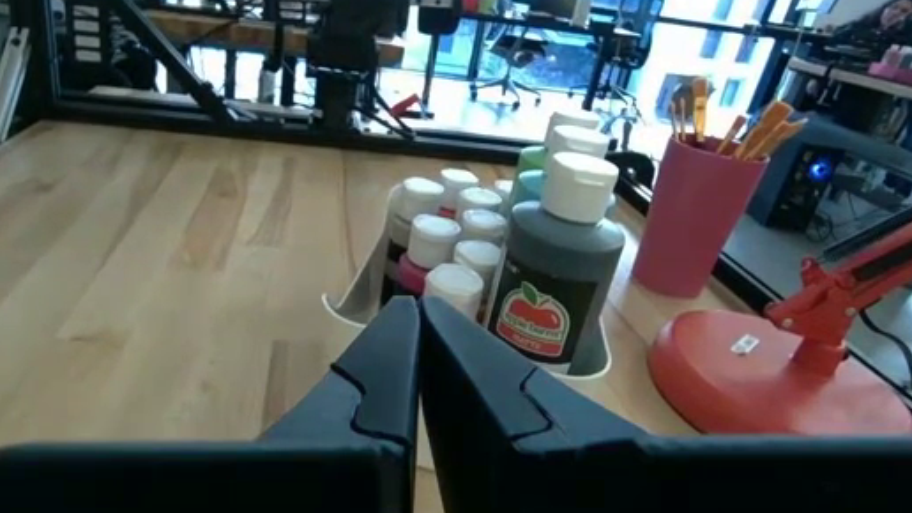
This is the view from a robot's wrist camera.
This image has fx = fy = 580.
Judging sizes from this photo as if everything were the same distance away, would you underestimate or overestimate the size of the pink cup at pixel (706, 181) relative to the bottle at pixel (564, 241)?
underestimate

True or false: from the camera, it is false that the bottle at pixel (564, 241) is left of the pink cup?
false

Standing equally far from each, which of the white cap at pixel (580, 176) or the pink cup would call for the shorter focal length to fill the shot?
the pink cup

Does the pink cup need a smaller clear spot on the shelf than the white cap at pixel (580, 176) before the robot sets it down?
no

If a caption for this image read 'the pink cup is on the left, the bottle at pixel (564, 241) is on the right', would the caption contain an error?
yes

